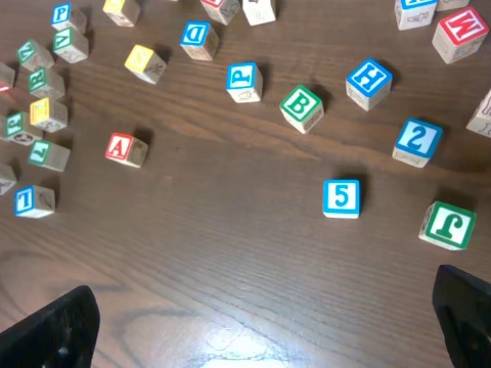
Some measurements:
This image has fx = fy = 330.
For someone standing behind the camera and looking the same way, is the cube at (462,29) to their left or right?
right

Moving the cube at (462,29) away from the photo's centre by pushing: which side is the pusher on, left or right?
left

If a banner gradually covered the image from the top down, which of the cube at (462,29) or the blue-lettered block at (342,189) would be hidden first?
the cube

